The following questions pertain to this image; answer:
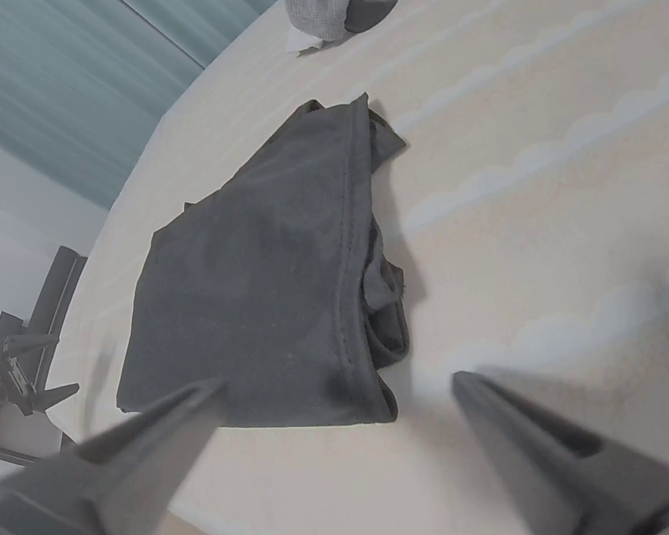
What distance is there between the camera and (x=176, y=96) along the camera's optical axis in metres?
1.431

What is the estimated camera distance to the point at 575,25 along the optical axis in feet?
0.382

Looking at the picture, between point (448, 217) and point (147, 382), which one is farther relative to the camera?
point (147, 382)

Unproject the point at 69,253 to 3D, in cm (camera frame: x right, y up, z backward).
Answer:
(-202.7, 4.4, -185.5)

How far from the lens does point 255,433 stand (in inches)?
6.25

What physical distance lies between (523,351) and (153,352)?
0.878ft

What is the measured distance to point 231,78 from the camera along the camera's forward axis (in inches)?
23.70

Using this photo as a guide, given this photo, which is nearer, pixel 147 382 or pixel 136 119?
pixel 147 382

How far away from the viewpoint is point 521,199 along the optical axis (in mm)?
116

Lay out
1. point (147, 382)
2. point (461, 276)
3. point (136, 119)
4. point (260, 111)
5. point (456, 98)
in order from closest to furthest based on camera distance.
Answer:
point (461, 276), point (456, 98), point (147, 382), point (260, 111), point (136, 119)

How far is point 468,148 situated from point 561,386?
118 millimetres

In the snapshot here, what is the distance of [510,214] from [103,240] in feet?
3.647

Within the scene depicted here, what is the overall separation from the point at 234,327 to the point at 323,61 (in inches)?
12.11

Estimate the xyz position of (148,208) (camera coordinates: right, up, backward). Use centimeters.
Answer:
(-38.2, 11.1, -55.2)

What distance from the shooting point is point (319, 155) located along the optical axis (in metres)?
0.182

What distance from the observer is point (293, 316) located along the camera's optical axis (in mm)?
158

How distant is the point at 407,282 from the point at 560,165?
0.287ft

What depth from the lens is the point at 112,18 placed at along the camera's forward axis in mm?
987

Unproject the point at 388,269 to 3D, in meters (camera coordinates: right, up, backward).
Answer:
(0.025, -0.001, -0.139)

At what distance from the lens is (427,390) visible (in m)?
0.114

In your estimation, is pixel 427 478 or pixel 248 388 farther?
pixel 248 388

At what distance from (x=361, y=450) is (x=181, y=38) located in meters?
1.781

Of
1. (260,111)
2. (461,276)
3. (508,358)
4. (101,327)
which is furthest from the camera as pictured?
(101,327)
